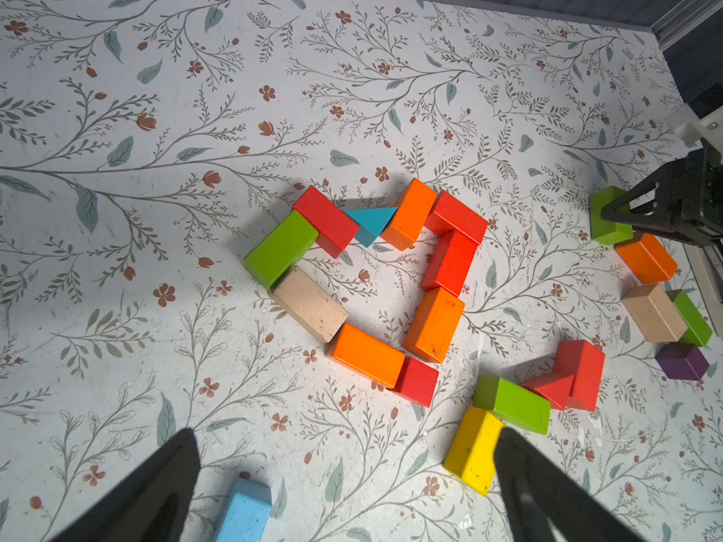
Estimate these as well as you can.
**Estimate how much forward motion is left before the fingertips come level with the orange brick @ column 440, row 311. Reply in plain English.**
Measured along the approach axis, the fingertips are short of the orange brick @ column 440, row 311 by 0.171 metres.

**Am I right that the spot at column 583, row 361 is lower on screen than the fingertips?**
No.

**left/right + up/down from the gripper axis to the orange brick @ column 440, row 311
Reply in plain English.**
The in-plane displacement from the gripper axis to the orange brick @ column 440, row 311 amounts to 0.087 metres right and 0.070 metres down.

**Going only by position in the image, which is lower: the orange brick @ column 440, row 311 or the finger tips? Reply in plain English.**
In the image, the finger tips appear lower than the orange brick @ column 440, row 311.

